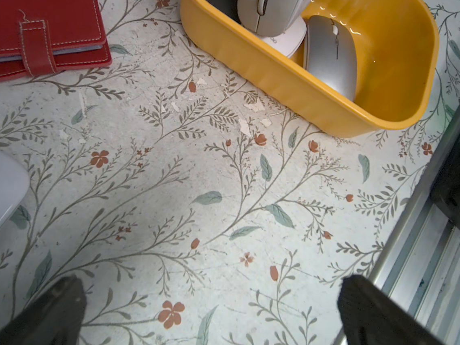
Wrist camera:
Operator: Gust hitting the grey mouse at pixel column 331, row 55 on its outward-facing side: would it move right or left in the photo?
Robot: left
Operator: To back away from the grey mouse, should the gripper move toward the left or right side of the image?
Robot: left
